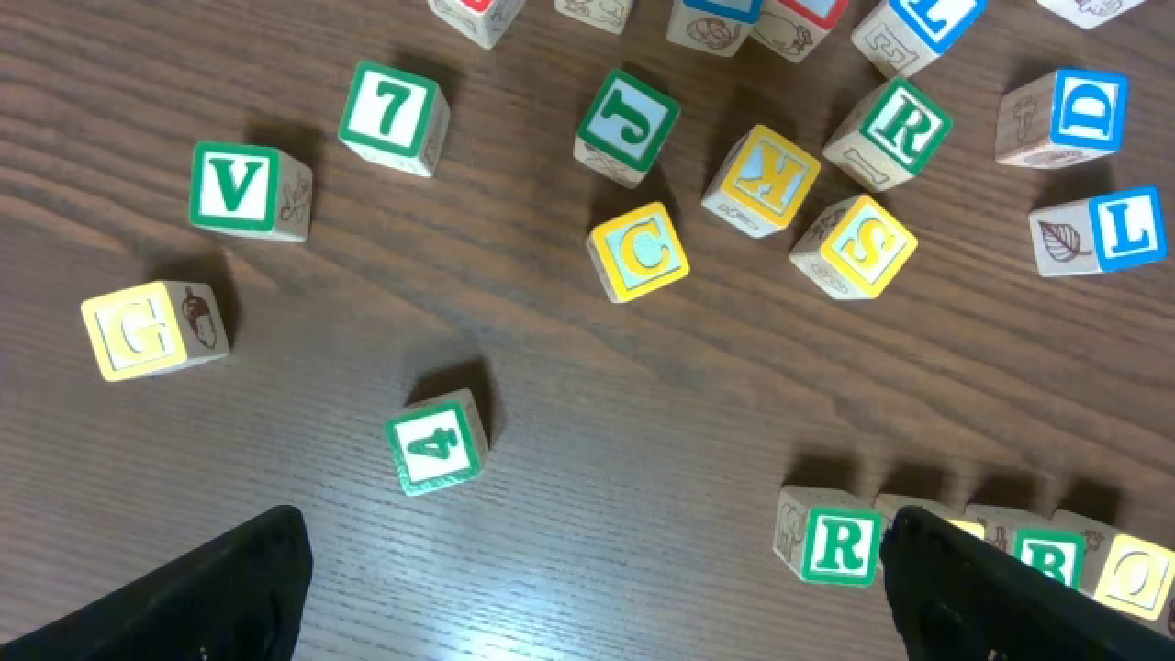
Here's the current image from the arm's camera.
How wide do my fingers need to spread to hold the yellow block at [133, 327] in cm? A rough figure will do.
3 cm
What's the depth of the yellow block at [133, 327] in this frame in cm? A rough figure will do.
21 cm
